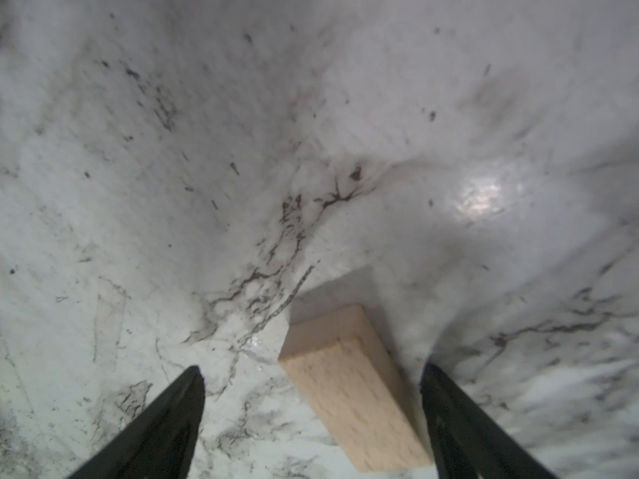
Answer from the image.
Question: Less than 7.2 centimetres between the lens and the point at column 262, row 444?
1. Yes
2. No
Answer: 2

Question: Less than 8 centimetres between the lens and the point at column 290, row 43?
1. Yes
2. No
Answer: 1

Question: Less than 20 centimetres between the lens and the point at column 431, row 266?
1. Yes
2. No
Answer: 1

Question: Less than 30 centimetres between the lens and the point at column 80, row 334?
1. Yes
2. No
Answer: 1

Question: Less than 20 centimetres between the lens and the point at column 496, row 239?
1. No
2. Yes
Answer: 2

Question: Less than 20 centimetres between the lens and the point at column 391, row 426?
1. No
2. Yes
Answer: 2

